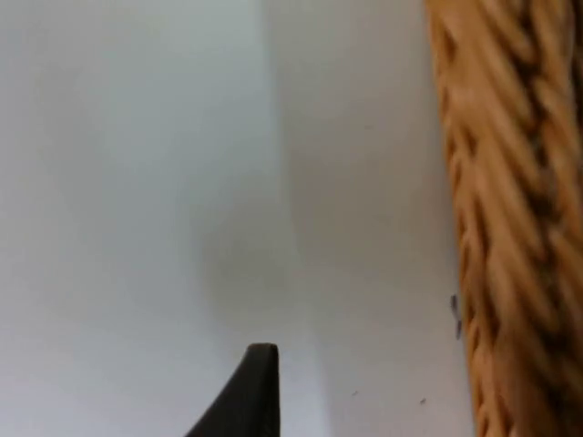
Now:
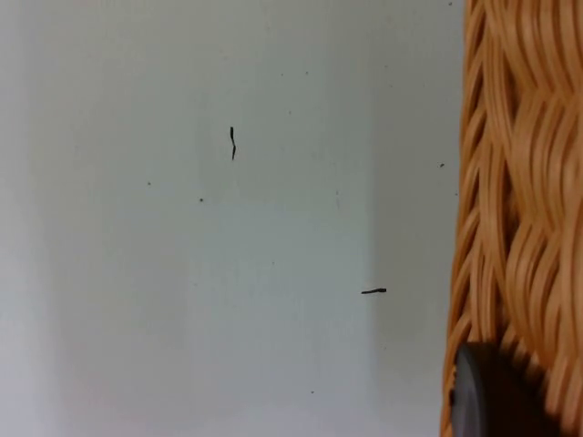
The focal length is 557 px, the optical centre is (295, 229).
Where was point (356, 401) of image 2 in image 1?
out of view
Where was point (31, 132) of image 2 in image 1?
[212, 354]
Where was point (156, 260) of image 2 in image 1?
out of view
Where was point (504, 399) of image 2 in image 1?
on the gripper
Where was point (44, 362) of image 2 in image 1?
out of view
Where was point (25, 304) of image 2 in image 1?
out of view
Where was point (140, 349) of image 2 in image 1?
out of view
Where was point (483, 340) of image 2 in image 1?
moved
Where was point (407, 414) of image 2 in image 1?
out of view
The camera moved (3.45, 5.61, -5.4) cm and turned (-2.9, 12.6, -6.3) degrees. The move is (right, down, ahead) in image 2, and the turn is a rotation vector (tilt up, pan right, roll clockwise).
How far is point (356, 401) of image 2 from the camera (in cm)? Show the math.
Match in image 1: out of view, so can't triangulate
Estimated depth: about 26.6 cm
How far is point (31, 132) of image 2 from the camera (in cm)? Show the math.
Match in image 1: (212, 354)
Lens distortion: small
Without the rotation = (212, 354) rotated by (2.9, -12.6, 6.3) degrees = (69, 314)
Disparity in y = 314 - 132 = 182 px
Pixels from centre = 314 - 229 = 85 px
Depth = (focal length * move down - pixels from centre * move ahead) / disparity = (557 * 5.61 - 85 * (-5.4)) / 182 = (3124.77 - (-459)) / 182 = 3583.77 / 182 = 19.7 cm
